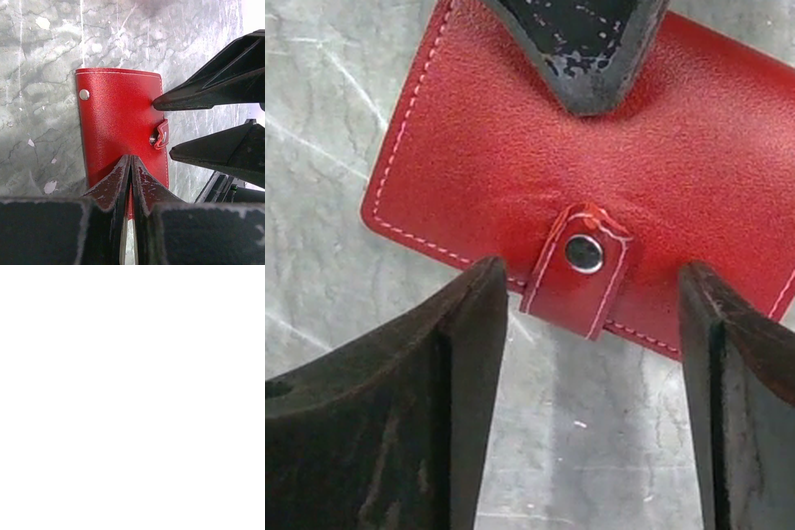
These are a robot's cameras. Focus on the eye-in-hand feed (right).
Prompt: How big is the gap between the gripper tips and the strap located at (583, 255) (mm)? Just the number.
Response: 6

